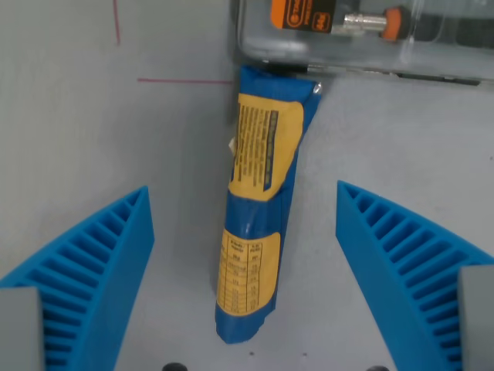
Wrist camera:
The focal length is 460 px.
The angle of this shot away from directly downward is 28 degrees.
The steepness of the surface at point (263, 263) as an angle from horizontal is 32 degrees.
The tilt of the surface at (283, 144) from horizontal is 8 degrees.
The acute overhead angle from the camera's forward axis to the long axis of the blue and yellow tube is 10 degrees.
